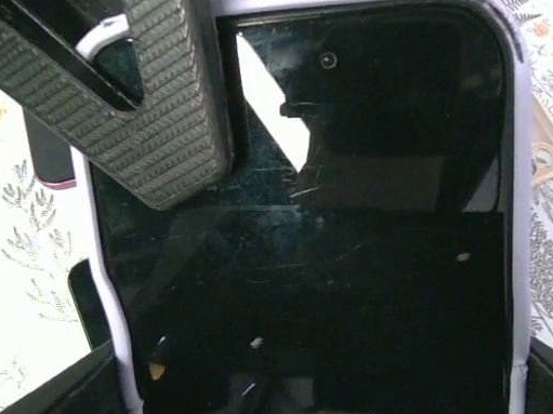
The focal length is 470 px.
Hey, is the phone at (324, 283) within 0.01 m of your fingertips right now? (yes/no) no
